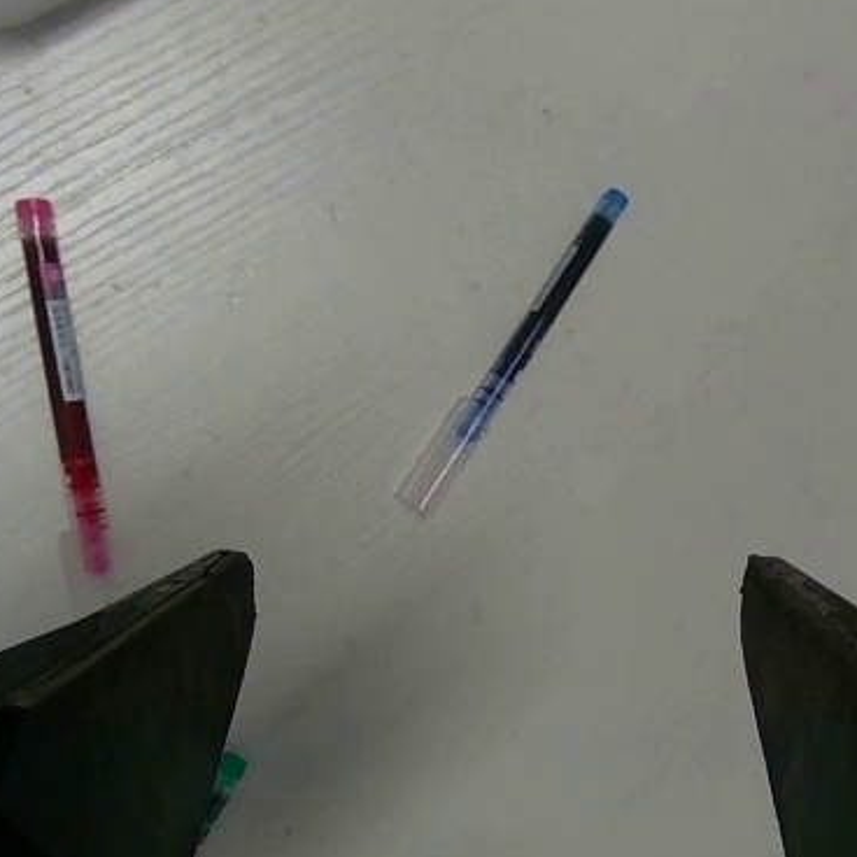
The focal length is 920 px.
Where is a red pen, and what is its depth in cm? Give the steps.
Location: (59, 383)
Opposite edges: (32, 199), (99, 573)
Size in pixels = sqrt((99 - 32)^2 + (573 - 199)^2) = 380 px
Real size: about 11.2 cm
Distance from the camera = focal length * real size / size in pixels = 920 * 11.2 / 380 = 27.1 cm
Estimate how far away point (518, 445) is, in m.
0.343
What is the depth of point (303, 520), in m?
0.310
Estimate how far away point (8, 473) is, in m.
0.269
